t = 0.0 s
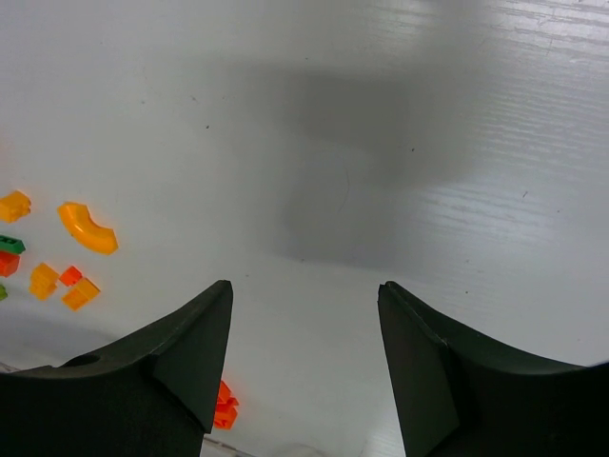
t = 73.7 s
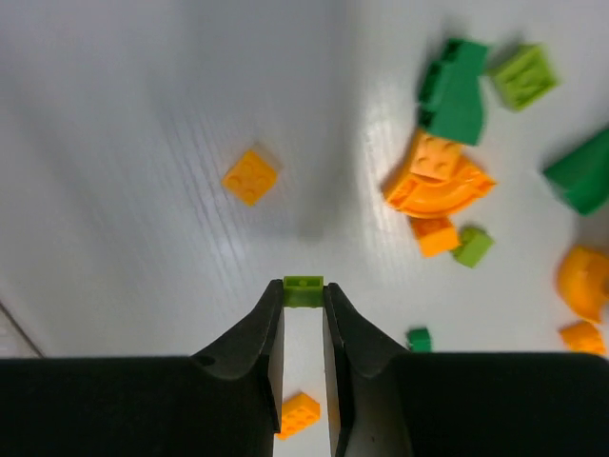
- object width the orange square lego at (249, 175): 1.6 cm
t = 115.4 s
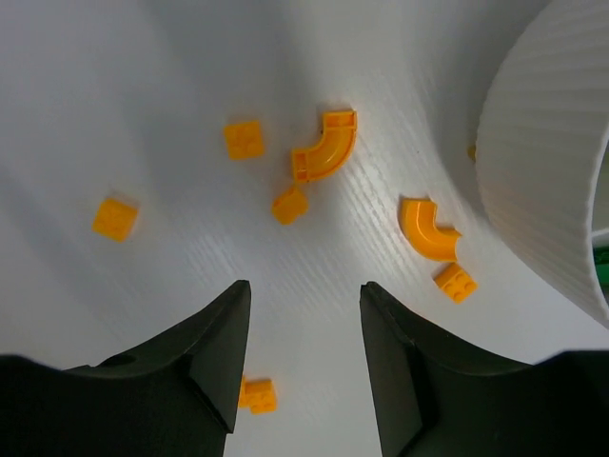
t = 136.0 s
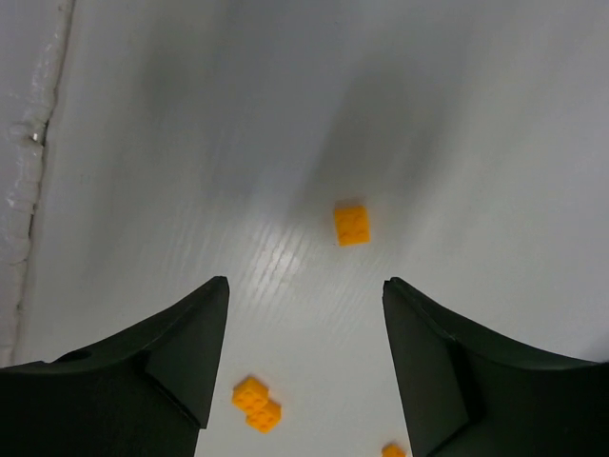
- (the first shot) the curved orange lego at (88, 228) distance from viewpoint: 25.1 cm
